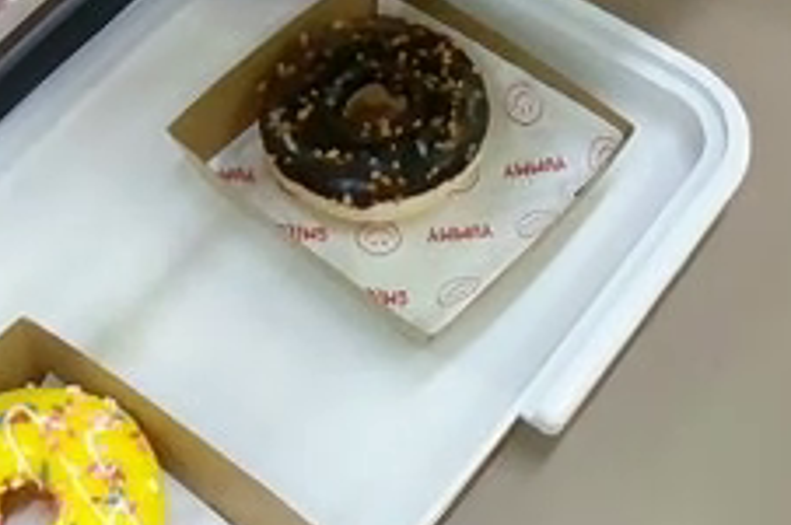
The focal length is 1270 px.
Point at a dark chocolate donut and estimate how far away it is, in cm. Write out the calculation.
Position in the image: (372, 103)
Endpoints: (264, 145), (482, 80)
Span in pixels = √((482 − 264)² + (145 − 80)²) = 227 px
Physical span ≈ 9.3 cm
Depth = focal length × physical span ÷ span in pixels = 1270 × 9.3 ÷ 227 = 52.0 cm
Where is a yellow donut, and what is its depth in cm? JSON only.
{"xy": [68, 449], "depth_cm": 43.3}
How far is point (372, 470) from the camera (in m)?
0.458
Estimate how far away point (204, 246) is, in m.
0.510
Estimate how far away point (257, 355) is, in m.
0.485
